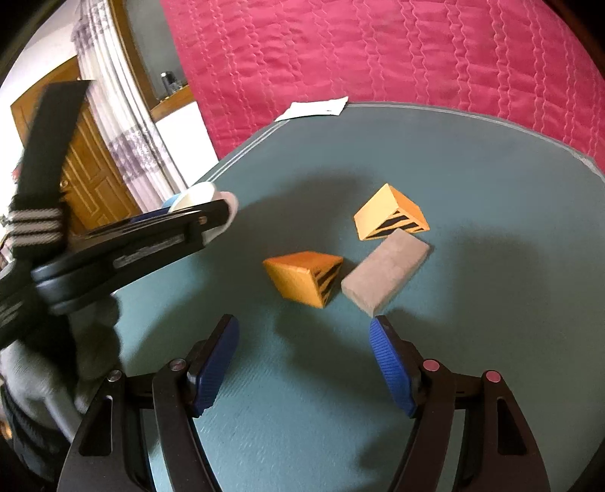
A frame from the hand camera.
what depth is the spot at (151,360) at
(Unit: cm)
14.4 cm.
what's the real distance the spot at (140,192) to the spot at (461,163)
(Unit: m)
2.248 m.
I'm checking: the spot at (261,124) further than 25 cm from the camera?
Yes.
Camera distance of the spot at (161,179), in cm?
162.4 cm.
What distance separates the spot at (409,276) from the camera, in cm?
13.7 cm.
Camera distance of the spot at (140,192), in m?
1.669 m.
